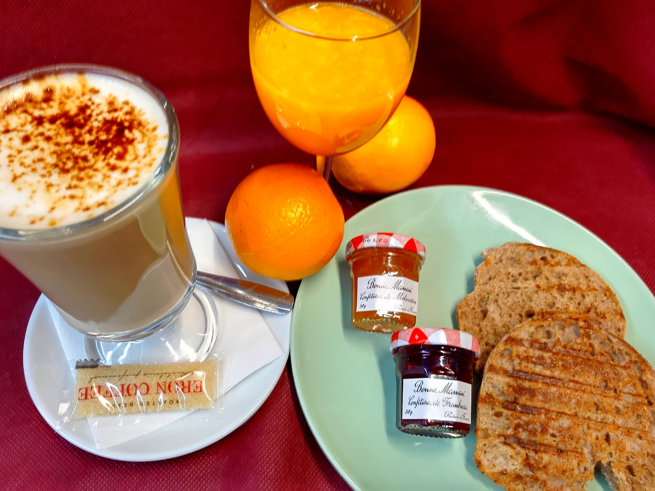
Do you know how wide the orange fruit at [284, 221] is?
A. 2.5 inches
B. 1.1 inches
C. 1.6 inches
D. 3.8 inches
A
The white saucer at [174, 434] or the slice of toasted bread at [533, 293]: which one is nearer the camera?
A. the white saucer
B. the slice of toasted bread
A
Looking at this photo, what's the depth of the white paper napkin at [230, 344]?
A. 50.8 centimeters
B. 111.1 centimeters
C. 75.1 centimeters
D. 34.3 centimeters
D
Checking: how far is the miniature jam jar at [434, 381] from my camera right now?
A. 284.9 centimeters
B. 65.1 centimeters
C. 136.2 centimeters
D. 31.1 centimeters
D
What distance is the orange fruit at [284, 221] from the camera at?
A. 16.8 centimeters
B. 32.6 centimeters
B
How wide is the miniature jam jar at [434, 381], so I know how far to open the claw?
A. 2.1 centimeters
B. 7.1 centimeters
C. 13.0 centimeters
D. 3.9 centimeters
D
